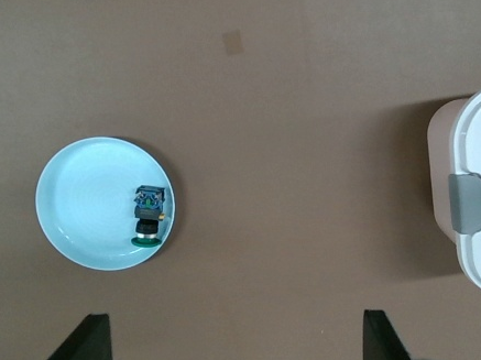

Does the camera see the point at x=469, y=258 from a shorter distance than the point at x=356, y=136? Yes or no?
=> yes
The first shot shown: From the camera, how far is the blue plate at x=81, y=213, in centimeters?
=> 60.4
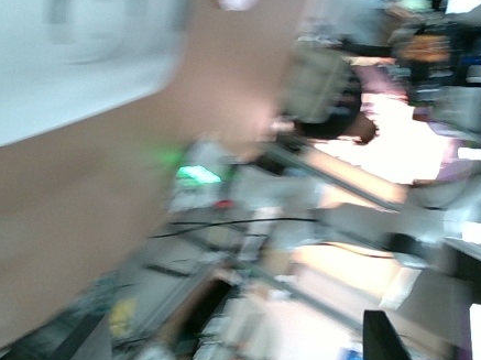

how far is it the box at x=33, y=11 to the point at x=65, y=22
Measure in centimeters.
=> 3.7
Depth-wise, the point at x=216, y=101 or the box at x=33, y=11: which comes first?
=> box at x=33, y=11
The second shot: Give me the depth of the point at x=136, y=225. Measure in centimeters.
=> 114.7
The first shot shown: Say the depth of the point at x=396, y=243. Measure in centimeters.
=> 60.5
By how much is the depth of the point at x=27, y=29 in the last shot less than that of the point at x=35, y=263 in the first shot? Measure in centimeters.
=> 25.3
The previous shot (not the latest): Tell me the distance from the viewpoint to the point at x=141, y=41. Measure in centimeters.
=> 55.4
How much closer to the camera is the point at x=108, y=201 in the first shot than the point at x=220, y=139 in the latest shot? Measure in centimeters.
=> 84.8
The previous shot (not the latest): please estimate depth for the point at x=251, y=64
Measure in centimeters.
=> 55.6
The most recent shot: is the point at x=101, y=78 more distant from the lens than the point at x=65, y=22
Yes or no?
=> yes
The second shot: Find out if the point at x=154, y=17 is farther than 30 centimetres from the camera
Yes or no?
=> yes
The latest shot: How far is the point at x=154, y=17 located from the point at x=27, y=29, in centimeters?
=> 18.6
